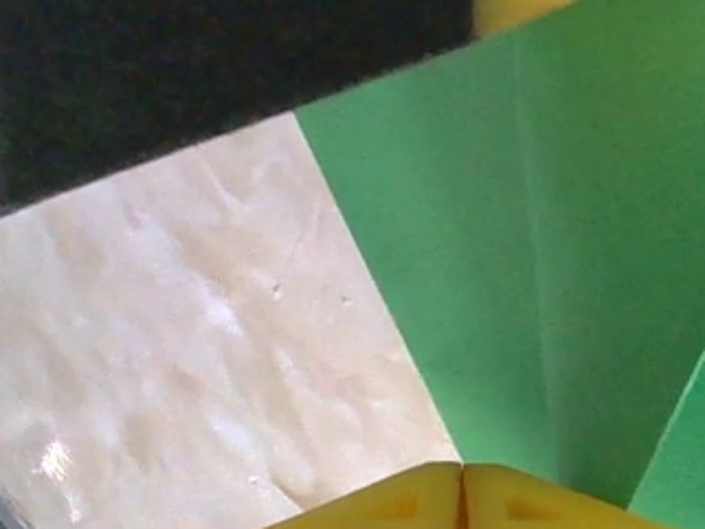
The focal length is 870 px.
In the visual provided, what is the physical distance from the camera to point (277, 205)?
14.2 centimetres

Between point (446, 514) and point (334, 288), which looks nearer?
point (446, 514)

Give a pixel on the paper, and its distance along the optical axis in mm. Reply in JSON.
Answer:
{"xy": [635, 216], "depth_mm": 93}

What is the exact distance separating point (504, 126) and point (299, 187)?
4.3 centimetres

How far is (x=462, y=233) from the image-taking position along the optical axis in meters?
0.113

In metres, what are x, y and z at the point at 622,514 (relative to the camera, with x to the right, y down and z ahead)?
(0.024, 0.022, 0.077)

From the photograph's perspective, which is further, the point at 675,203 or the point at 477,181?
the point at 477,181

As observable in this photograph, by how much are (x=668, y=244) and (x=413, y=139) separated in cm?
3.9

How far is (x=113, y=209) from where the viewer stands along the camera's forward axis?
18.2 cm

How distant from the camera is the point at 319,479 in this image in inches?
6.07

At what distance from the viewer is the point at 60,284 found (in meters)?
0.210

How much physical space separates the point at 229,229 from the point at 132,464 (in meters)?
0.078

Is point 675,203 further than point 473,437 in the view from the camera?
No

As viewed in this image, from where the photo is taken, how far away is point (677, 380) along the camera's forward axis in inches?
3.72

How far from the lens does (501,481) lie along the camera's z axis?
0.279 ft

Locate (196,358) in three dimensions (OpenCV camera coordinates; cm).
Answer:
(-2.9, 1.8, 17.3)

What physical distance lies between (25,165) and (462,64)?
64 mm

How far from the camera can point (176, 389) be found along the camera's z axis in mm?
182
